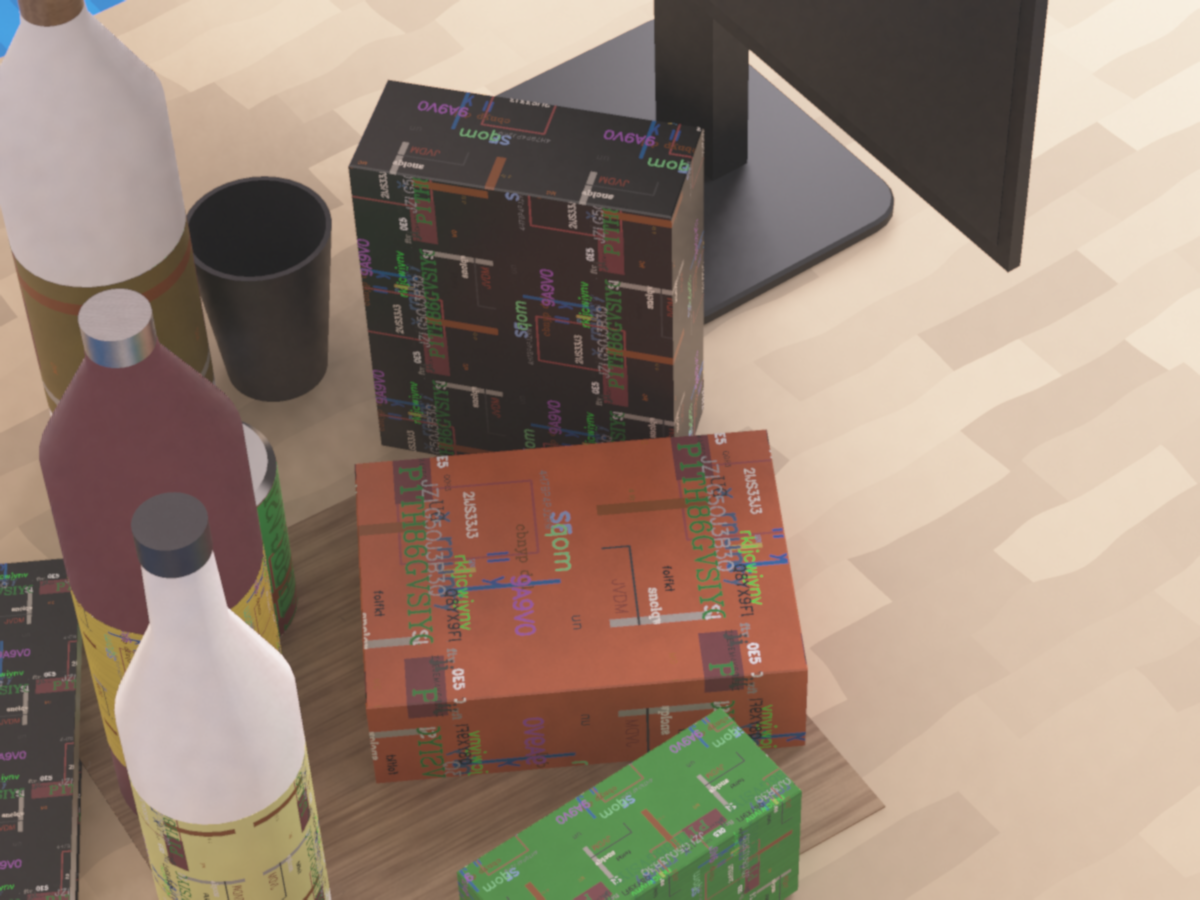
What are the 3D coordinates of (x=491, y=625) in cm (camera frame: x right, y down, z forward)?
(-5.2, 8.4, 145.9)

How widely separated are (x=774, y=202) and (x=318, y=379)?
281 mm

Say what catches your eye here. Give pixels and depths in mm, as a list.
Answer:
- bottle (213, 731): 1244 mm
- box (574, 604): 1466 mm

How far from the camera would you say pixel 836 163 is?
1.744 meters

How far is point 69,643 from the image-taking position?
150.6 centimetres

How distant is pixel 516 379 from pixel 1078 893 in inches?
15.09

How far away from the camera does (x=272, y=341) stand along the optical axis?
5.256 ft

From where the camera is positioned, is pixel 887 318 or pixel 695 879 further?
pixel 887 318

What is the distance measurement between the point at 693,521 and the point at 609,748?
0.394ft

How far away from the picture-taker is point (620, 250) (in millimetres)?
1466

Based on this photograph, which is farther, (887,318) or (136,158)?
(887,318)

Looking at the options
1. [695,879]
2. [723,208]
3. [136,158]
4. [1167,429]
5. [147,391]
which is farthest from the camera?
[723,208]

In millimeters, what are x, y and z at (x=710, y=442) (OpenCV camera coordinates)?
(56, -4, 1533)

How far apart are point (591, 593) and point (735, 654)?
78mm

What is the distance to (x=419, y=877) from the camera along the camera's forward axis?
1437 mm

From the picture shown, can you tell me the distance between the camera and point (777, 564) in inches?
58.23

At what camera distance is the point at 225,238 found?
1626mm

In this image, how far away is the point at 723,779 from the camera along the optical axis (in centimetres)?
137.1
